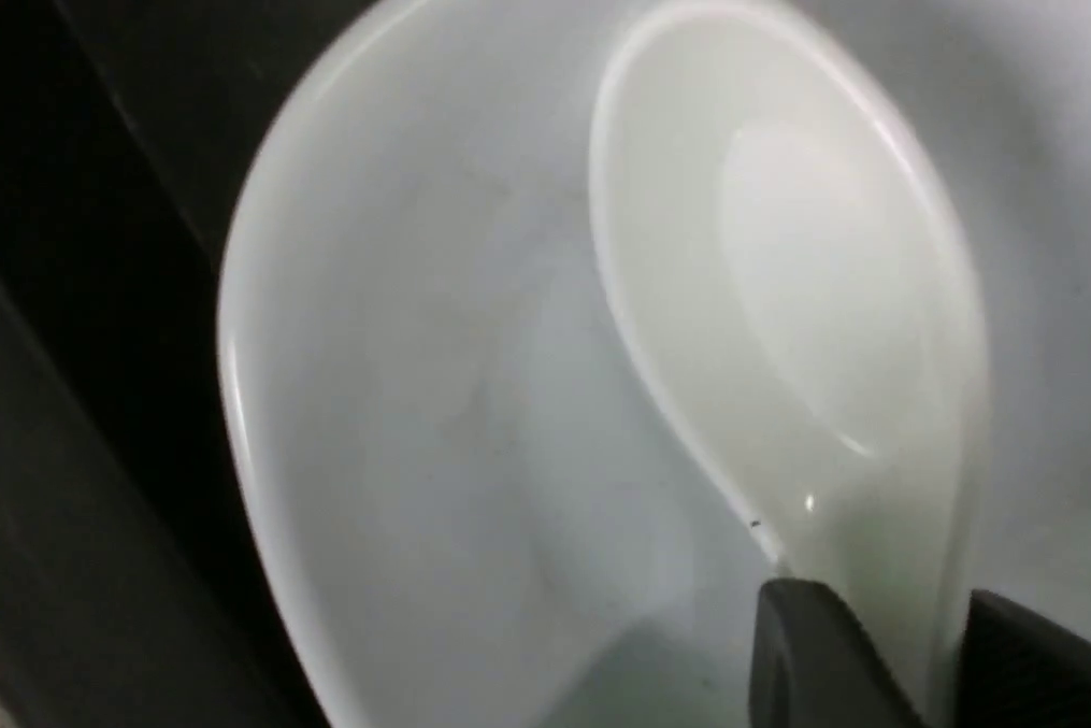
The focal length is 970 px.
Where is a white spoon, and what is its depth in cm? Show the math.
Pixel: (801, 300)
Edges: (673, 429), (978, 290)
Size in pixels = √((978 − 673)² + (429 − 290)²) = 335 px
Physical size ≈ 4.3 cm
Distance from the camera = focal length × physical size / size in pixels = 970 × 4.3 / 335 = 12.5 cm
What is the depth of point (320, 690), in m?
0.101
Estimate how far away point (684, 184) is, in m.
0.128
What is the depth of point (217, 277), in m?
0.115
